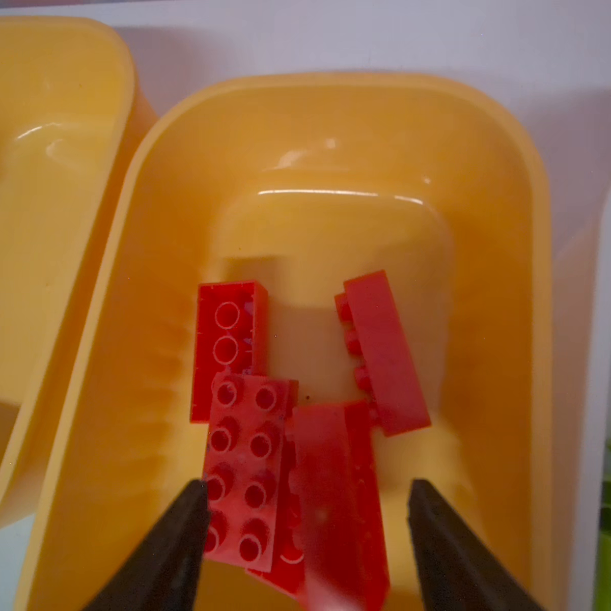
(1) Determine if the red lego at x=386, y=376 sits right or left of the yellow tray at x=9, y=119 in the picture.
Solution: right
(2) With the yellow tray at x=9, y=119 as the destination, does the red lego at x=386, y=376 travel closer to the camera or farther from the camera?
Solution: farther
(3) Say whether the yellow tray at x=9, y=119 appears up or down from the red lego at x=386, y=376 in the image.
Solution: up
